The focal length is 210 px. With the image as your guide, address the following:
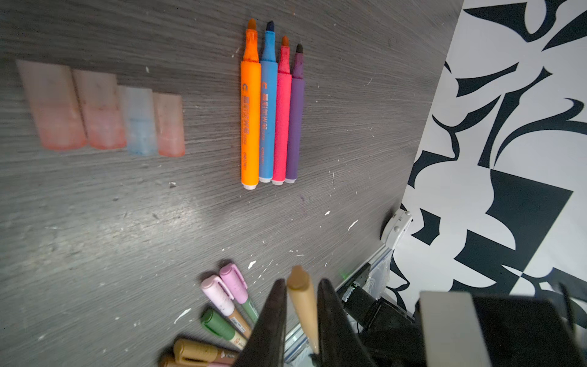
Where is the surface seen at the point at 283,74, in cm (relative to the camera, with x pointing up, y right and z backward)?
(8.0, -1.5, -17.3)

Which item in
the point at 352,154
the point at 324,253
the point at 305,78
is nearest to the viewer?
the point at 305,78

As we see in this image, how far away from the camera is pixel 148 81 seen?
12.3 cm

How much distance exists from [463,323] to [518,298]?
0.023 meters

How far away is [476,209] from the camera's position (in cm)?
55.0

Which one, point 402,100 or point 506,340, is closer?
point 506,340

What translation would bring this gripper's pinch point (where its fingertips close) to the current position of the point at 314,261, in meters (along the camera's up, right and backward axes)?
(-0.086, 0.024, -0.253)

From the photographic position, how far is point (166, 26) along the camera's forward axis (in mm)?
121

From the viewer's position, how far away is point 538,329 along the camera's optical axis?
0.072 meters

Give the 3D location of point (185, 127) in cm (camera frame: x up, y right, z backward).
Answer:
(3.2, -8.2, -14.6)

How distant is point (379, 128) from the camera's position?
35.8 cm

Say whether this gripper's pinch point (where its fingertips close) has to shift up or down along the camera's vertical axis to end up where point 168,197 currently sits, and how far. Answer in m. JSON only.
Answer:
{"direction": "up", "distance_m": 0.035}

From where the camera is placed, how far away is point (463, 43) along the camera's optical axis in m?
0.510

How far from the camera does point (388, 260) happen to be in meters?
0.700

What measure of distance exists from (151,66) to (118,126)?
3.9cm

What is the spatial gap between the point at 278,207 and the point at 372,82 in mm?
213

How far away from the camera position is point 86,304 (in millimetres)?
139

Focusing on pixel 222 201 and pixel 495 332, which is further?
pixel 222 201

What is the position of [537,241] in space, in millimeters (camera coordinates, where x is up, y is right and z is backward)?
(-145, 552, -478)

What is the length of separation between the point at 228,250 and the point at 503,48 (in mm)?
684

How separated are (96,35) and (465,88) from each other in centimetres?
68.6

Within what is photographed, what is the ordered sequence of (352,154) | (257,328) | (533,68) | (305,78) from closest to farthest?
(257,328)
(305,78)
(352,154)
(533,68)

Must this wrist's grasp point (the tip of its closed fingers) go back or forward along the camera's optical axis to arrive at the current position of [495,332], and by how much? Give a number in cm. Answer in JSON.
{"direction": "back", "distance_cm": 1.8}

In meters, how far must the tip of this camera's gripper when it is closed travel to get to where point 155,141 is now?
0.116

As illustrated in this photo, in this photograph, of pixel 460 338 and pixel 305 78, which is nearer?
pixel 460 338

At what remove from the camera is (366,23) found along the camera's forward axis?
245 millimetres

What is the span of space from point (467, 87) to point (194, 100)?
643 millimetres
